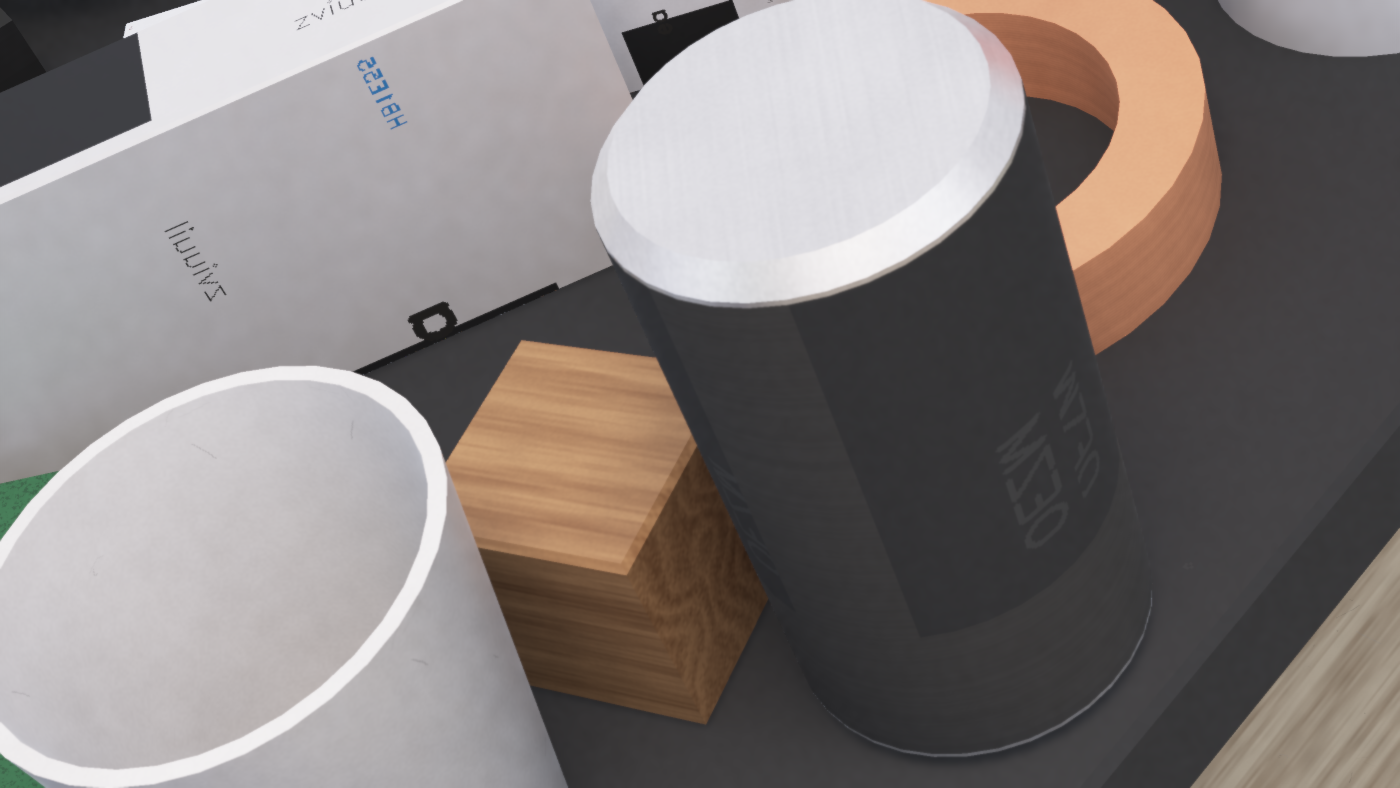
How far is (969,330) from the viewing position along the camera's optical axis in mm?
320

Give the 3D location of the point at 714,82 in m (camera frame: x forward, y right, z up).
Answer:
(0.339, 0.002, 0.047)

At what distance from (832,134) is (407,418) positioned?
0.269 ft

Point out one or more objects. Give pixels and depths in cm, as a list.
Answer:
- can (885, 364): 31.8 cm

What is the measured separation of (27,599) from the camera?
14.20 inches

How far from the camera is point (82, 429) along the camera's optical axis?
497 mm

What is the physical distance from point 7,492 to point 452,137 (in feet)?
0.40

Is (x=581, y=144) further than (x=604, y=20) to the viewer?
No

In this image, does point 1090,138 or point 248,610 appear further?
point 1090,138

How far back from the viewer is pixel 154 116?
45.8 centimetres

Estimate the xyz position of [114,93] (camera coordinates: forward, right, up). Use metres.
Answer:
(0.468, -0.122, 0.063)

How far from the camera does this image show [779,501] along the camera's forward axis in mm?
345

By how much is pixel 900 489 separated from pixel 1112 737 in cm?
7.8

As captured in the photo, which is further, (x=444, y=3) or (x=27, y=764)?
(x=444, y=3)

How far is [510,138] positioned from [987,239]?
0.610 feet

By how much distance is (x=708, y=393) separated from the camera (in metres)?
0.33

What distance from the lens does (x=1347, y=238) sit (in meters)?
0.45

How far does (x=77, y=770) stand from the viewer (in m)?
0.32
